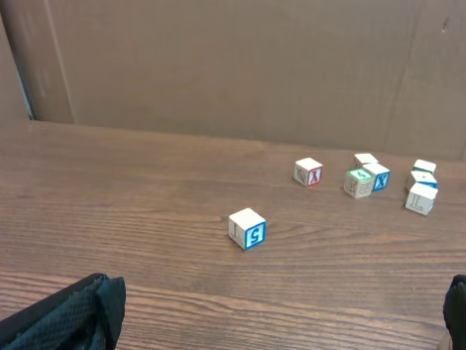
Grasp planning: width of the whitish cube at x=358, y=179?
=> 3.8 centimetres
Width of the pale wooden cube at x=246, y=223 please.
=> 4.4 centimetres
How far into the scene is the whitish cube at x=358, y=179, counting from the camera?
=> 45.3 centimetres
